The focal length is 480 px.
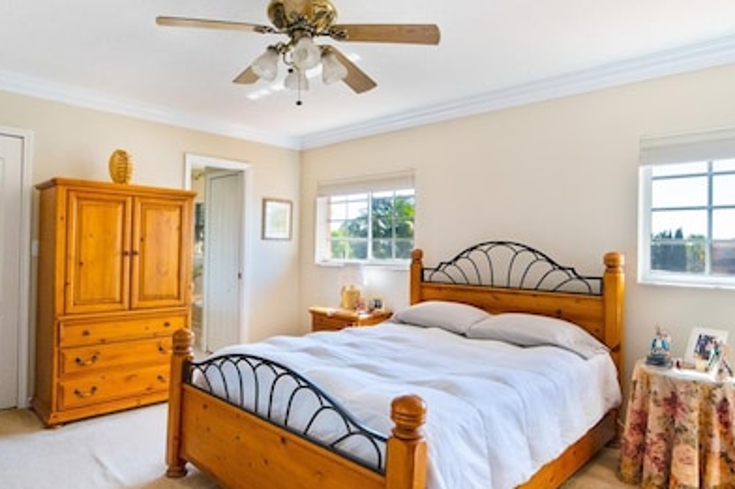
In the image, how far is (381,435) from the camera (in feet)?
5.82

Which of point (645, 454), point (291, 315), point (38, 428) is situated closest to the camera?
point (645, 454)

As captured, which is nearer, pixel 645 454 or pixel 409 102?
pixel 645 454

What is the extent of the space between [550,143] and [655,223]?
0.87 m

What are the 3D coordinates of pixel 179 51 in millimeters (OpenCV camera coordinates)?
(-1197, -1220, 2963)

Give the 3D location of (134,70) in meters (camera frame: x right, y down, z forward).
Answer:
(-1.65, -1.23, 3.29)

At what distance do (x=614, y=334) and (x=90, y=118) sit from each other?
13.8ft

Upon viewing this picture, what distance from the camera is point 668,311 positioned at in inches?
123

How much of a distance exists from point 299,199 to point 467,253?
2.25 m

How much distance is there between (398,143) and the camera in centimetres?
456

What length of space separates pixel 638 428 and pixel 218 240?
13.8 ft

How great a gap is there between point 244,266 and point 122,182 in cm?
161

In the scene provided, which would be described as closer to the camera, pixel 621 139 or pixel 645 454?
pixel 645 454

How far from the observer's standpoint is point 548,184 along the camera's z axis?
11.8 feet

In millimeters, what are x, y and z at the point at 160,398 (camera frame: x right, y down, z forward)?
(-1654, 1217, 3732)

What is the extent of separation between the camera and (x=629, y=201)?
3270 mm

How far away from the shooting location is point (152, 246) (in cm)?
371

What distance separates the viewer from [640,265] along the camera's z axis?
10.6ft

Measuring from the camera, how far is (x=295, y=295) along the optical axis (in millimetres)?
5439

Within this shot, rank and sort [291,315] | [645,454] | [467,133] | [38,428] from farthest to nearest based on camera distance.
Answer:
[291,315] > [467,133] > [38,428] > [645,454]

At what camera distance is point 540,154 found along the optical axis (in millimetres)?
3637

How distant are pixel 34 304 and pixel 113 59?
1.99 meters

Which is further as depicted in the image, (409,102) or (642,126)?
(409,102)
